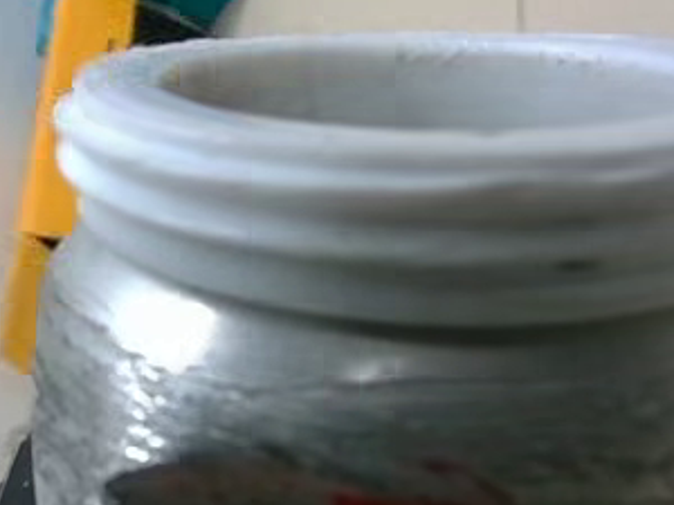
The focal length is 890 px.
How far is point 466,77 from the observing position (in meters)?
0.078

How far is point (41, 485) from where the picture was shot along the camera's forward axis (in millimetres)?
60

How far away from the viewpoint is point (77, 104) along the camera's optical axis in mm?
61

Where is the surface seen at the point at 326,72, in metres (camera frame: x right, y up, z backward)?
(-0.001, 0.015, -0.077)

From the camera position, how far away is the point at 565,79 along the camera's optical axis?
75 mm

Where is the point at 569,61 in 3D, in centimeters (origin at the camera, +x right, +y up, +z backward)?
(1.9, 1.5, -7.6)

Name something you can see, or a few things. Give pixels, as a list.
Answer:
- jar (432,452)

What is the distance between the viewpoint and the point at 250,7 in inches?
22.95

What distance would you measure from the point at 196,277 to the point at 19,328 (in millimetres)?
515

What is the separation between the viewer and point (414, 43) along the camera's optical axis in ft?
0.262

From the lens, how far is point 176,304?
58 millimetres

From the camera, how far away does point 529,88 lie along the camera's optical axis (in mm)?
76
